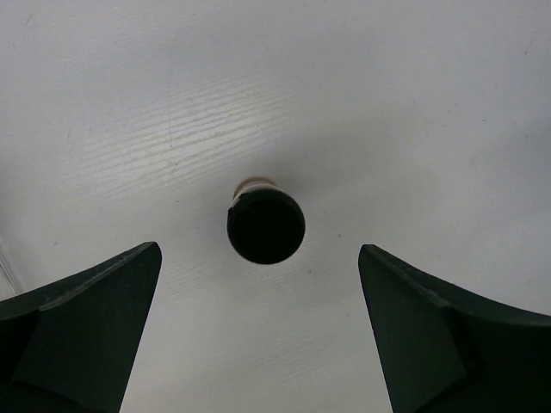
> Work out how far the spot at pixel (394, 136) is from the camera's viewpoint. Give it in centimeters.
Maybe 27.3 cm.
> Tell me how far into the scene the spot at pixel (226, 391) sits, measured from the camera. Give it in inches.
Roughly 11.8 in.
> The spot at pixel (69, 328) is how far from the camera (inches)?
I'd estimate 3.3 in.
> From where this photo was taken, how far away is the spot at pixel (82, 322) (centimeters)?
The spot at pixel (82, 322) sits about 8.9 cm away.
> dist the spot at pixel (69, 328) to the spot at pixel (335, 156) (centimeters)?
They're about 22.6 cm apart.
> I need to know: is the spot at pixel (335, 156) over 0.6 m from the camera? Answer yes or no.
No.
